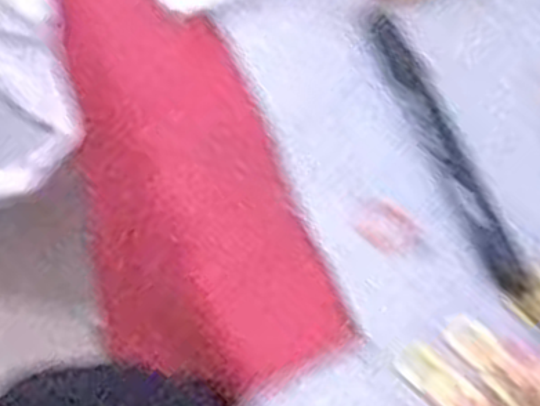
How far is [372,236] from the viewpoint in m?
0.443

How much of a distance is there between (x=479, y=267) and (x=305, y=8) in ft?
0.460

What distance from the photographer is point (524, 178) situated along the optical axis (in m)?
0.455

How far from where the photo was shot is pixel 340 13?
49.5cm

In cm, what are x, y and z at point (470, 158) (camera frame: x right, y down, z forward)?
(8.0, -1.8, 46.1)

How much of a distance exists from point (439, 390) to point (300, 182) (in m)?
0.099

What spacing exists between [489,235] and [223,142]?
0.364 feet

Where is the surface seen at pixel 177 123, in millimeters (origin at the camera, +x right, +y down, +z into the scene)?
(-39, -33, 463)

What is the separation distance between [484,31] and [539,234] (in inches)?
3.93

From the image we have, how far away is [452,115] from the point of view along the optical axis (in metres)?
0.471

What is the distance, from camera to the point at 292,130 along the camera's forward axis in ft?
1.526

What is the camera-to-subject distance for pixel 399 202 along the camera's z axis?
451 millimetres

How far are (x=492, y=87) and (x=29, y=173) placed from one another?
297 mm

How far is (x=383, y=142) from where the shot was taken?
46.4cm

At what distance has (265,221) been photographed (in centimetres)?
44.7

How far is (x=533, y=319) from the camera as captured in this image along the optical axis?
41.9 cm

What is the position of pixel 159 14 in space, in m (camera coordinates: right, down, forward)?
(-0.049, -0.083, 0.487)

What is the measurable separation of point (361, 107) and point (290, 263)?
0.253 feet
